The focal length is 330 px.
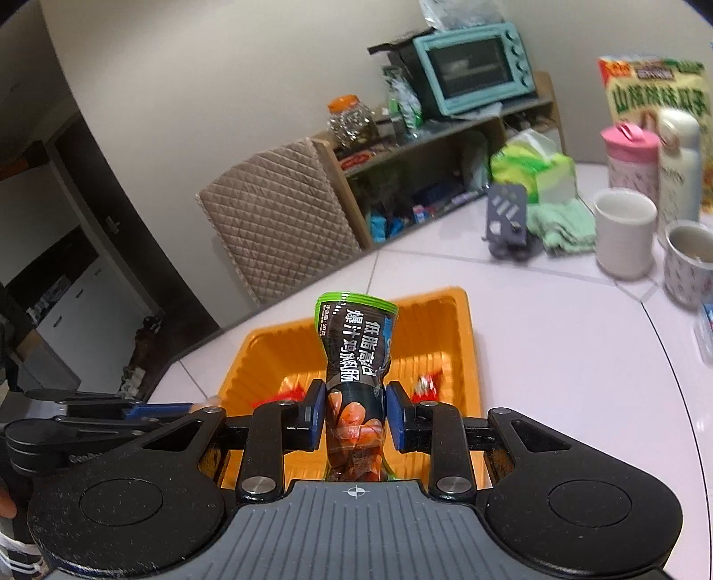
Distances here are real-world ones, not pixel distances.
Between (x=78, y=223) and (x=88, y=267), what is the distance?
460 mm

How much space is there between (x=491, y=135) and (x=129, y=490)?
1267 mm

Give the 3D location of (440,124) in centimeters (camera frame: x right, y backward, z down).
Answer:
(28.4, -98.4, -62.4)

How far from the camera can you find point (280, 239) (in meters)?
1.115

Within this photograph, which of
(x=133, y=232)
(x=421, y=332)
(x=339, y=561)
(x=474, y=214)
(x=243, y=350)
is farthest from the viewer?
(x=133, y=232)

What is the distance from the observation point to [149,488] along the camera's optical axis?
48 millimetres

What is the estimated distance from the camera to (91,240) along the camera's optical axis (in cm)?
225.2

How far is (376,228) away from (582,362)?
889 millimetres

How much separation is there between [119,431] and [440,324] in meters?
0.301

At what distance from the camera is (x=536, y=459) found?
0.199 ft

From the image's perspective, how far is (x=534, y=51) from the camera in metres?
0.828

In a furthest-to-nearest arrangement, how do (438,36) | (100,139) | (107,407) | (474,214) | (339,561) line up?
(100,139), (438,36), (474,214), (107,407), (339,561)

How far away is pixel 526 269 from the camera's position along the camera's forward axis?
0.402 metres

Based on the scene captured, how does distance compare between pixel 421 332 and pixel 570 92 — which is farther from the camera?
pixel 570 92

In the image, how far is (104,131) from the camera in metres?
0.902

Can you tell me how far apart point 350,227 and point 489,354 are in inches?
35.04

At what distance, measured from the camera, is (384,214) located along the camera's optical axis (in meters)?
1.211

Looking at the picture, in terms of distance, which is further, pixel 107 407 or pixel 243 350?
pixel 243 350

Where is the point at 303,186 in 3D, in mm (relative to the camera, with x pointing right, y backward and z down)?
(-180, -1048, -407)

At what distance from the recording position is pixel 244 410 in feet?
1.173

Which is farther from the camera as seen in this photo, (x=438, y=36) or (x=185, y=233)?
(x=185, y=233)

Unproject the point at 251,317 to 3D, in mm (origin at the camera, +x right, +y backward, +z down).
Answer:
(-195, -591, 17)

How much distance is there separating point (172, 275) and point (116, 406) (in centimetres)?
301.5
